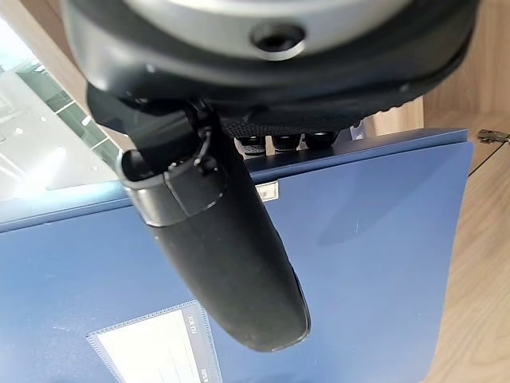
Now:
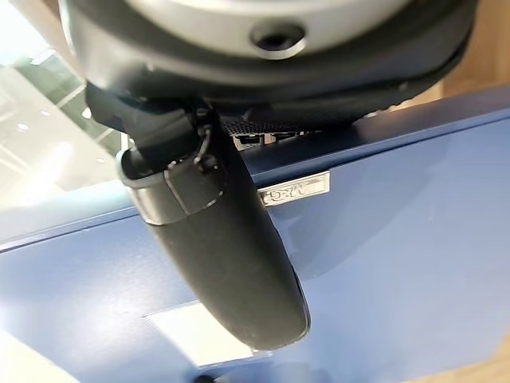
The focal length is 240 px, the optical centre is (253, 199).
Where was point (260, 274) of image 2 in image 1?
on the gripper
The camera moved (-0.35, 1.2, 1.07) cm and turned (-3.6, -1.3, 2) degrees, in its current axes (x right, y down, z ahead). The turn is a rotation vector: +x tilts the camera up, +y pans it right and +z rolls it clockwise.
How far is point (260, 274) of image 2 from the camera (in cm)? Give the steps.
In image 1: it moves with the camera, so can't triangulate
Depth by eye ≈ 6.6 cm
